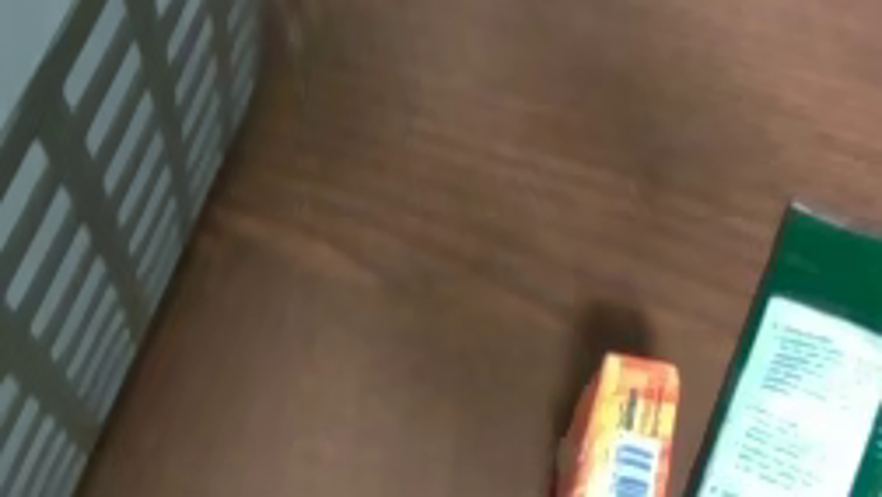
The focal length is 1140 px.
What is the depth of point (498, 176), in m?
0.456
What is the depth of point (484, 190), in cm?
45.3
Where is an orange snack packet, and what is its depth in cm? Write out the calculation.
Pixel: (614, 456)
Opposite edges: (561, 471), (668, 488)
Size in pixels = sqrt((668 - 561)**2 + (488 - 471)**2) = 108 px
Physical size ~ 3.6 cm
Depth = focal length * physical size / size in pixels = 1140 * 3.6 / 108 = 38.0 cm
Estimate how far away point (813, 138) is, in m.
0.480
